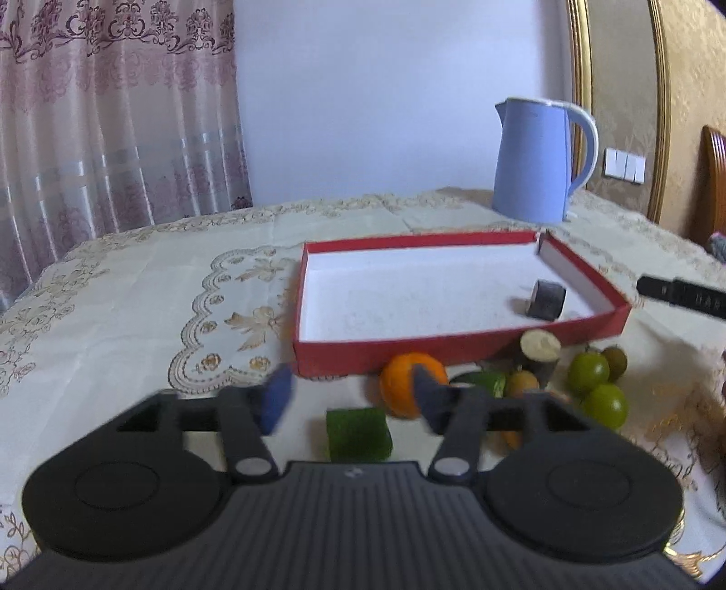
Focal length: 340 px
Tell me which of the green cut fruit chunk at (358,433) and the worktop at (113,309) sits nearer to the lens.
The green cut fruit chunk.

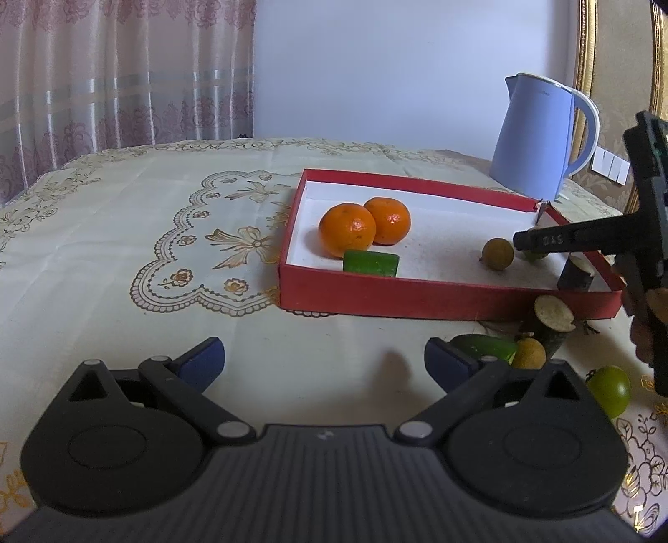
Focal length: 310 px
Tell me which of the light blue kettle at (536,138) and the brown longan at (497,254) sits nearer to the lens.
The brown longan.

